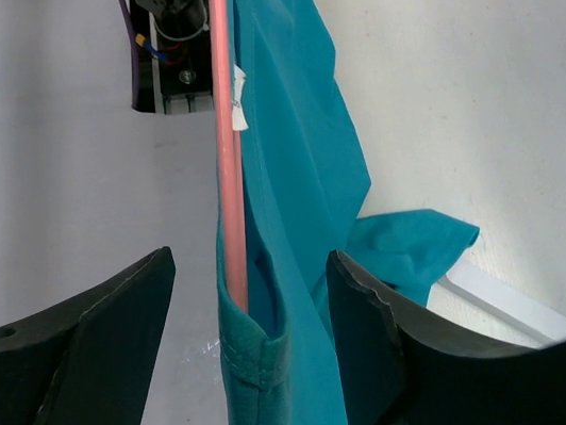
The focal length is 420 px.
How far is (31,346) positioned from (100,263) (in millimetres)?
430

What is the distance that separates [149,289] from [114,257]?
0.38 metres

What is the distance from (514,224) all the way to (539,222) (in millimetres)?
29

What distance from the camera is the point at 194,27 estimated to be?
1.605ft

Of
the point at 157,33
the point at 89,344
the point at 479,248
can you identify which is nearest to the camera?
the point at 89,344

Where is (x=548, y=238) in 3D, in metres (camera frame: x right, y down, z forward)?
(0.293, 0.028, 0.468)

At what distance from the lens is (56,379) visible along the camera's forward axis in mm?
65

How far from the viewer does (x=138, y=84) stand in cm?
50.6

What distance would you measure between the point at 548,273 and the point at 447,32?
1.031 ft

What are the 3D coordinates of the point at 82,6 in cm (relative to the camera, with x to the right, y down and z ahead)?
(-26.7, -27.4, 53.9)

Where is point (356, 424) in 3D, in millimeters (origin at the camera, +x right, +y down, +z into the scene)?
(17, 49, 96)

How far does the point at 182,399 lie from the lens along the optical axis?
0.42 meters

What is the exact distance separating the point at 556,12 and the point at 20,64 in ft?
2.27

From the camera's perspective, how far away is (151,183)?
477 mm

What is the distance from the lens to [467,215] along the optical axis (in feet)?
1.55

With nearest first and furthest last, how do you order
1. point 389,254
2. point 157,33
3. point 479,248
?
point 389,254, point 479,248, point 157,33

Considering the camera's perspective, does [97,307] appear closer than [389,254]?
Yes

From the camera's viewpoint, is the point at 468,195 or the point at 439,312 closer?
the point at 439,312

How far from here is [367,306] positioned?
0.304 feet

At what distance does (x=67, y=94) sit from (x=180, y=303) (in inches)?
11.74

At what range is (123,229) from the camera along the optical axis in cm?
46.3

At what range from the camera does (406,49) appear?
0.53m

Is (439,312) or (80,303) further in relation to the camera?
(439,312)
